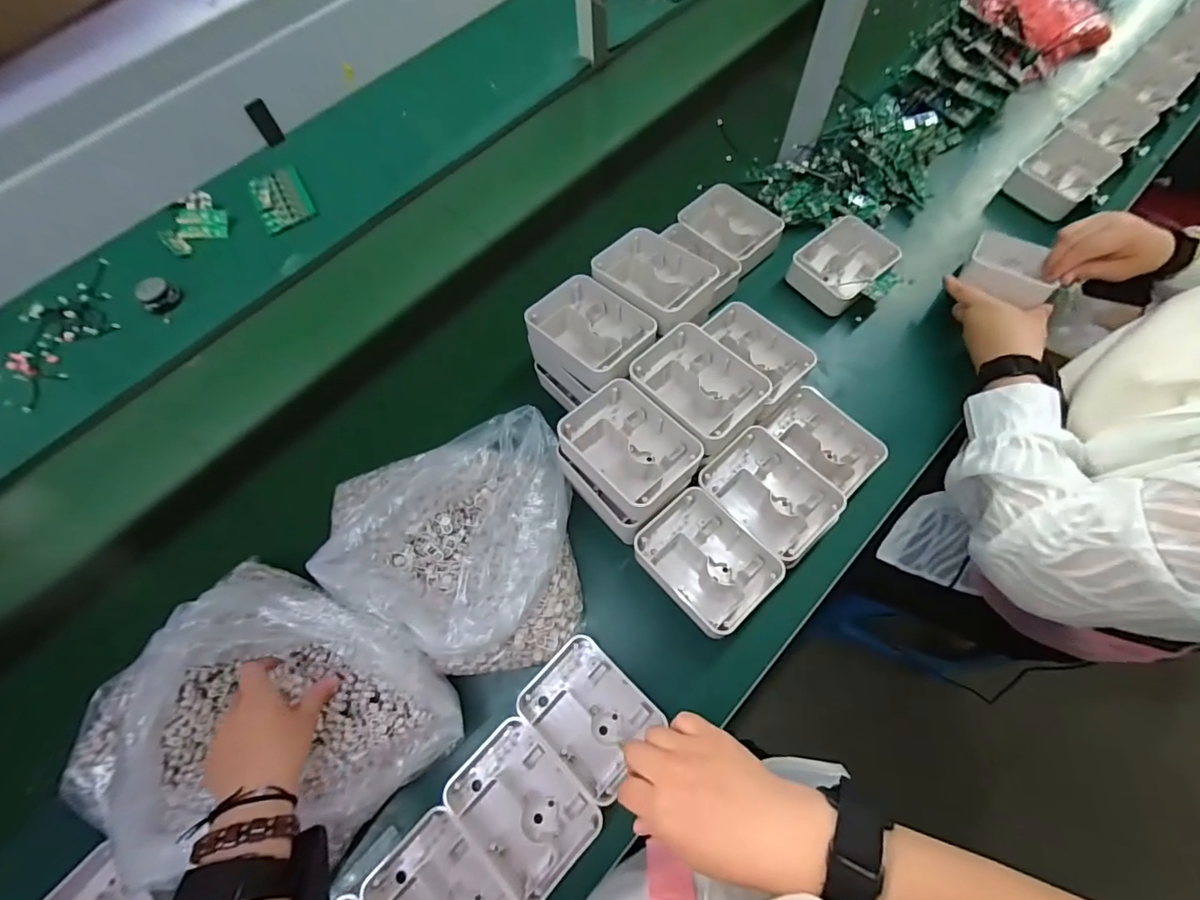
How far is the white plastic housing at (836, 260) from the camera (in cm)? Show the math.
Edge pixels: (803, 296), (875, 229)
True size ≈ 13.9 cm
Size in pixels = √((875 - 803)² + (296 - 229)²) = 98 px
Focal length ≈ 510 px
Depth = focal length × true size / size in pixels = 510 × 13.9 / 98 = 72.3 cm
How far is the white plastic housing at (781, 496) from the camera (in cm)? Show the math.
Edge pixels: (725, 449), (819, 538)
True size ≈ 14.3 cm
Size in pixels = √((819 - 725)² + (538 - 449)²) = 129 px
Depth = focal length × true size / size in pixels = 510 × 14.3 / 129 = 56.5 cm
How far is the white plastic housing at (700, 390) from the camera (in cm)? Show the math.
Edge pixels: (661, 338), (750, 425)
True size ≈ 13.8 cm
Size in pixels = √((750 - 661)² + (425 - 338)²) = 124 px
Depth = focal length × true size / size in pixels = 510 × 13.8 / 124 = 56.8 cm
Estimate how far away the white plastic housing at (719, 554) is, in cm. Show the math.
Edge pixels: (657, 514), (753, 610)
True size ≈ 14.3 cm
Size in pixels = √((753 - 657)² + (610 - 514)²) = 136 px
Depth = focal length × true size / size in pixels = 510 × 14.3 / 136 = 53.6 cm
